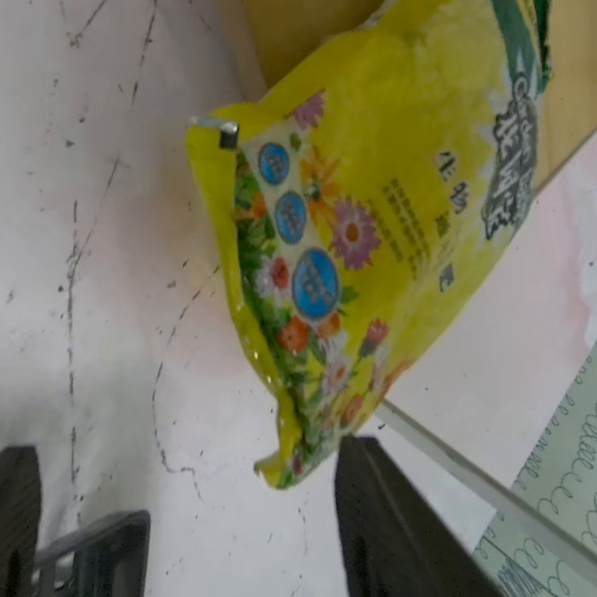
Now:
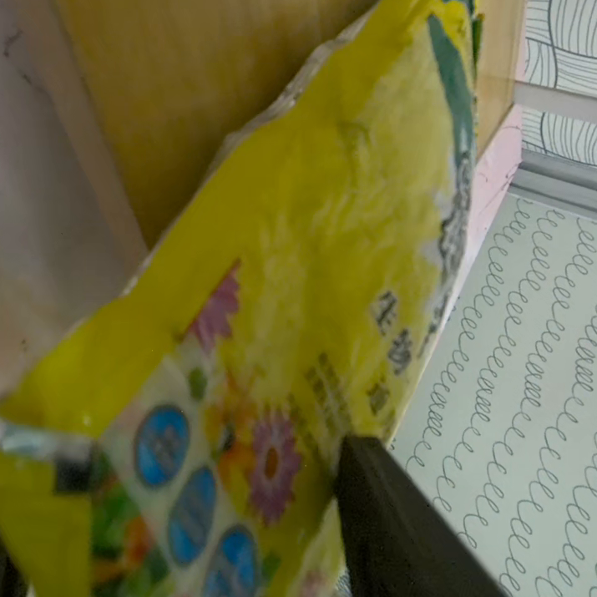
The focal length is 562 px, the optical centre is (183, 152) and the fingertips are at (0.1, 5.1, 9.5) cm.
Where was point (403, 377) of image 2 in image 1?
[461, 217]
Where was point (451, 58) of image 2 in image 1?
[506, 0]
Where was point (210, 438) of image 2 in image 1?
[302, 181]
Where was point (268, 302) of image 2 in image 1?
[345, 122]
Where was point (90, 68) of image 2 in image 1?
out of view
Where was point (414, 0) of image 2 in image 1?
out of view
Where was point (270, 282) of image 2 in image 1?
[346, 111]
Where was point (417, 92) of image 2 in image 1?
[471, 18]
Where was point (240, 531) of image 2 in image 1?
[324, 256]
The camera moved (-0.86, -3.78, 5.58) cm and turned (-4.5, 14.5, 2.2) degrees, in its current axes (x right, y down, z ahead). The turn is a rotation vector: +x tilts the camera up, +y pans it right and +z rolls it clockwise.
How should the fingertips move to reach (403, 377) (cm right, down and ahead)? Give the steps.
Match in image 1: (461, 217)
Lens distortion: small
With the camera's turn undone = (461, 217) rotated by (4.5, -14.5, -2.2) degrees = (301, 162)
Parallax in y = 162 - 377 = -215 px
Pixels from centre = 162 - 152 = 10 px
Depth = (focal length × move down - pixels from centre × move ahead) / parallax = (562 × (-3.78) - 10 × 5.58) / (-215) = (-2124.36 - 55.8) / (-215) = -2180.16 / (-215) = 10.1 cm
Right of the camera ≈ 4.0 cm
Down from the camera ≈ 3.8 cm
From the fingertips = (right, down, depth) - fingertips = (4.0, 3.8, 10.1) - (0.1, 5.1, 9.5) = (3.9, -1.3, 0.6) cm
Between the fingers? maybe
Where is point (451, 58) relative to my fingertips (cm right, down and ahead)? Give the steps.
Match in image 1: (506, 0)
Lens distortion: small
With the camera's turn undone = (506, 0) rotated by (4.5, -14.5, -2.2) degrees = (337, -39)
Parallax in x = 337 - 451 = -114 px
Pixels from centre = 337 - 183 = 154 px
Depth = (focal length × move right - pixels from centre × move ahead) / parallax = (562 × (-0.86) - 154 × 5.58) / (-114) = (-483.32 - 859.32) / (-114) = -1342.64 / (-114) = 11.8 cm
Right of the camera ≈ 5.6 cm
Down from the camera ≈ -1.8 cm
From the fingertips = (right, down, depth) - fingertips = (5.6, -1.8, 11.8) - (0.1, 5.1, 9.5) = (5.5, -6.9, 2.3) cm
Between the fingers? no
